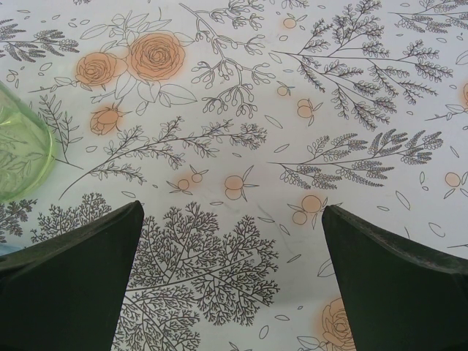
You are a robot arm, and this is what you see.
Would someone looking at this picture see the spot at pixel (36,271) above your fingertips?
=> No.
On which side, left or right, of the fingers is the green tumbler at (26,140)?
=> Left.
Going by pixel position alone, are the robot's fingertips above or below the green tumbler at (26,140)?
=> Below.
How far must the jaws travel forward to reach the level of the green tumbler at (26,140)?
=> About 40 millimetres.
